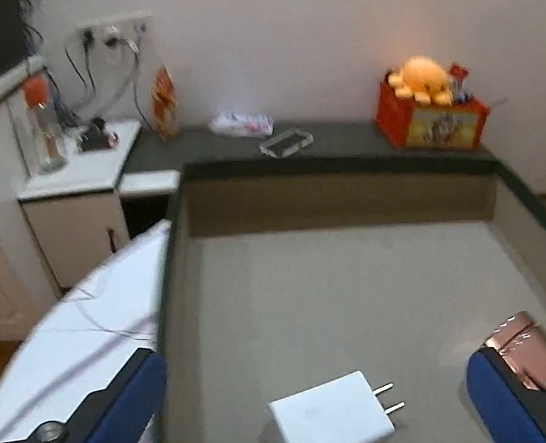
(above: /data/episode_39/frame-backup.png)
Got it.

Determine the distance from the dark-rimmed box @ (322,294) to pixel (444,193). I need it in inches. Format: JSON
{"value_in": 5.9}
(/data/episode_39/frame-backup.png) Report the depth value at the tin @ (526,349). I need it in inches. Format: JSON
{"value_in": 6.3}
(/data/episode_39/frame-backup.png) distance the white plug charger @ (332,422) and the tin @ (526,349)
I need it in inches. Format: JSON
{"value_in": 4.4}
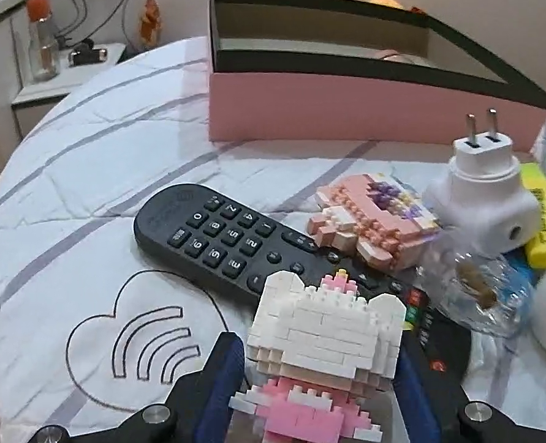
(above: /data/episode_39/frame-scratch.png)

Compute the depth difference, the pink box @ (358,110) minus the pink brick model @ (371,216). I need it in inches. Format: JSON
{"value_in": 3.2}
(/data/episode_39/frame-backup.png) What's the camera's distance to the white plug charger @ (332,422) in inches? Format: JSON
{"value_in": 6.1}
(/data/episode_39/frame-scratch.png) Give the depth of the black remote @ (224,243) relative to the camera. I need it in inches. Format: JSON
{"value_in": 6.0}
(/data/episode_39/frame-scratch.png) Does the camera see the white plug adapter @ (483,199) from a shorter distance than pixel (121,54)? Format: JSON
{"value": true}
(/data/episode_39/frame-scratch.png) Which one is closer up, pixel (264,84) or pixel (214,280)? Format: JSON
{"value": "pixel (214,280)"}
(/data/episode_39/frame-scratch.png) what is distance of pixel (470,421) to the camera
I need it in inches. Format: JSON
{"value_in": 2.5}
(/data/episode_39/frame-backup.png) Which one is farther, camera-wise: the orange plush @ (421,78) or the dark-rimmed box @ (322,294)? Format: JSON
{"value": "orange plush"}
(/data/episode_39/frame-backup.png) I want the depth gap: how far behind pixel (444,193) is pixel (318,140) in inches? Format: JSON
{"value_in": 32.5}
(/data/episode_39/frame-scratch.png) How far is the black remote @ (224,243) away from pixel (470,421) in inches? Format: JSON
{"value_in": 4.4}
